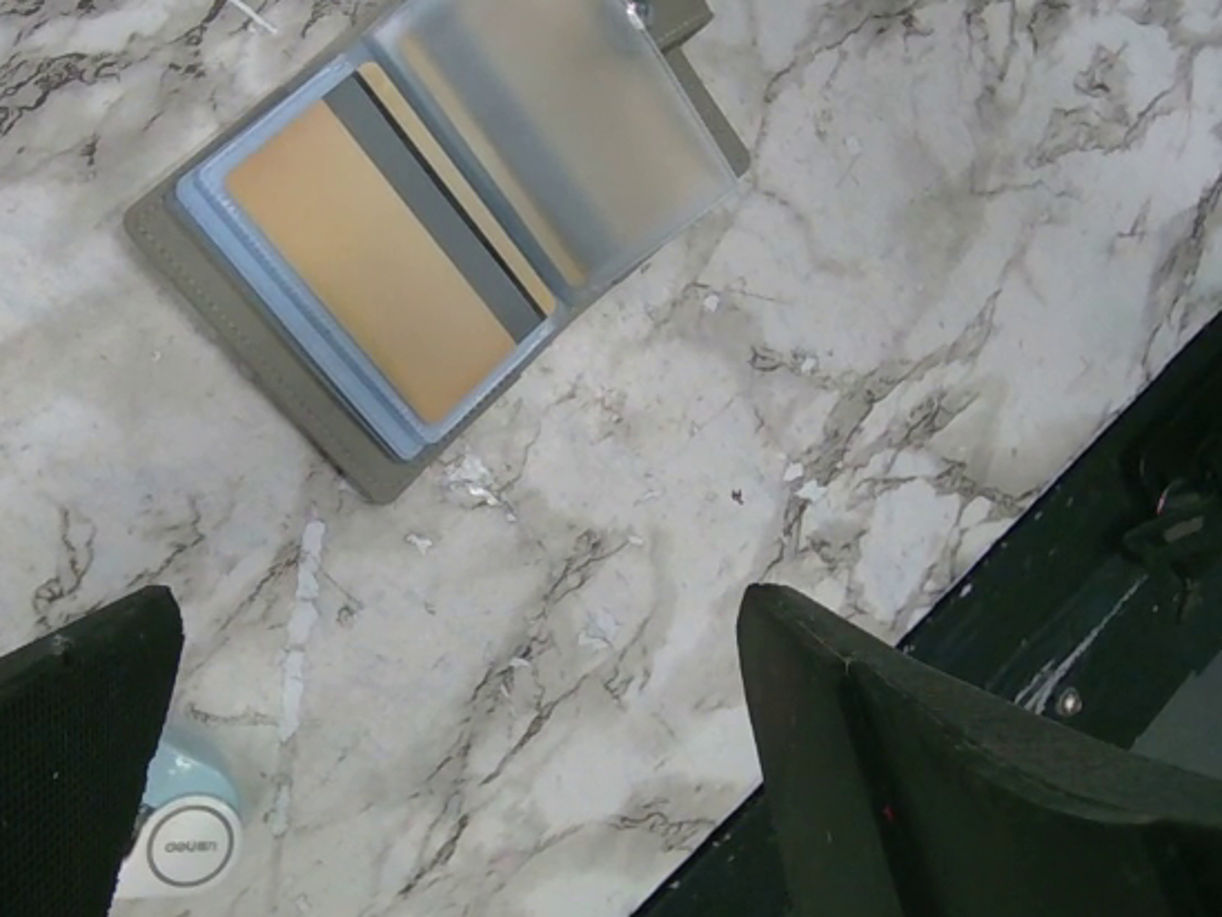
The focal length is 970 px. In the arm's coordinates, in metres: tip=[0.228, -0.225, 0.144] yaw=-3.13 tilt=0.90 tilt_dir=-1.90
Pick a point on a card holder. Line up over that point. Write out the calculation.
Card holder: at (395, 230)
Spot straight below the gripper: (291, 535)
Offset right in the picture: about 0.026 m
Offset up in the picture: about 0.084 m
Picture right, in the arm's axes = (cos(yaw), sin(yaw)) = (cos(-3.13), sin(-3.13)) = (-1.000, -0.012)
Picture up, in the arm's axes = (-sin(yaw), cos(yaw)) = (0.012, -1.000)
Move = offset right * picture right + offset up * picture up = 0.026 * (-1.000, -0.012) + 0.084 * (0.012, -1.000) = (-0.025, -0.084) m
Goal = tip + move = (0.228, -0.225) + (-0.025, -0.084) = (0.203, -0.309) m
Length of the move = sqrt((-0.025)^2 + (-0.084)^2) = 0.088 m
Lined up already (within 0.02 m)? 0.088 >= 0.02, so no
